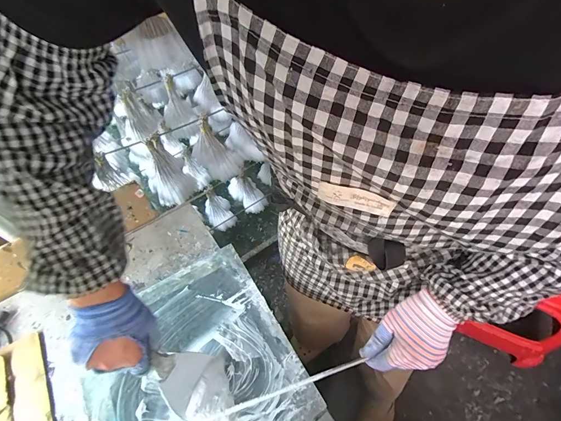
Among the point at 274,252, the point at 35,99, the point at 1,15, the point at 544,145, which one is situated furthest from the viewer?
the point at 274,252

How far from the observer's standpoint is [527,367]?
107.8 centimetres

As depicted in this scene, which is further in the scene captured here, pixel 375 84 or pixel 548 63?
pixel 375 84

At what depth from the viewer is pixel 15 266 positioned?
0.59 metres

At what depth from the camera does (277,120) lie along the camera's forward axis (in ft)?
0.71

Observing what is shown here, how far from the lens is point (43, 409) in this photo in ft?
1.61

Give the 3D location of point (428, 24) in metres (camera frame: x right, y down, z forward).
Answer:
(0.078, -0.099, 0.161)

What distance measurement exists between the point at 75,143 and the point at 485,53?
350mm

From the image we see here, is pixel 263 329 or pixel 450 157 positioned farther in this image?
pixel 263 329

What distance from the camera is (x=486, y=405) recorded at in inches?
40.51

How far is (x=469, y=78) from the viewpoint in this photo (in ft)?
0.54

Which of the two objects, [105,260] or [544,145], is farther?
[105,260]

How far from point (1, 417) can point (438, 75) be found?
724 millimetres

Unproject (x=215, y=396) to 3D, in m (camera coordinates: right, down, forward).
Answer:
(-0.102, 0.296, 0.488)

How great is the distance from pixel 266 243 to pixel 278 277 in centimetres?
15.9

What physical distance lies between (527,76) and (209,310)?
56.1cm

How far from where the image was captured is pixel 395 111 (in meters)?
0.19

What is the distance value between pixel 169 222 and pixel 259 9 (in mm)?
601

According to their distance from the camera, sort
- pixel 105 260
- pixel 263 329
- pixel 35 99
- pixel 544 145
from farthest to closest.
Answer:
pixel 263 329 → pixel 105 260 → pixel 35 99 → pixel 544 145

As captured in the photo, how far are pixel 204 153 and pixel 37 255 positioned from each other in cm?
69.0

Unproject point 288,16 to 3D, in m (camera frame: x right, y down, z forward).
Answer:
(0.005, -0.109, 0.173)

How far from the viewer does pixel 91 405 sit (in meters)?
0.49

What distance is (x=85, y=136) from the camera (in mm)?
322
